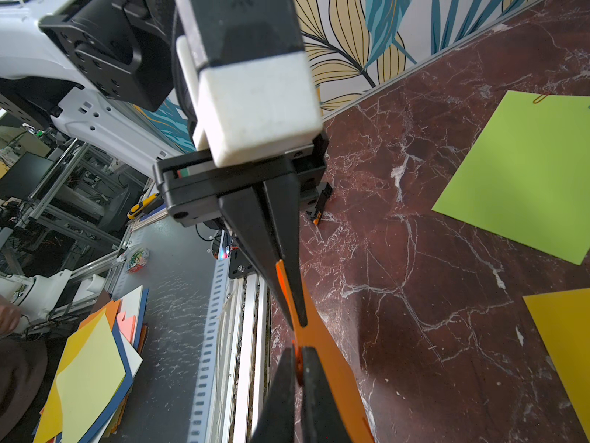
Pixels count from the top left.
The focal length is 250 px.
Prompt: Depth check: which is nearer the camera, point (191, 357) or point (345, 294)?
Response: Point (345, 294)

Prompt: Depth check: which is nearer the camera, the lime green document at (547, 172) or point (63, 167)?
Response: The lime green document at (547, 172)

Prompt: Depth check: which is nearer the camera, point (11, 349) or point (260, 318)?
Response: Point (260, 318)

Prompt: Depth check: which is nearer the camera, point (575, 15) or point (533, 411)?
Response: Point (533, 411)

Prompt: distance from the lime green document at (547, 172) to point (63, 167), in centimetres? No need to be exact. Spell it out.
Response: Two hundred fifty-five centimetres

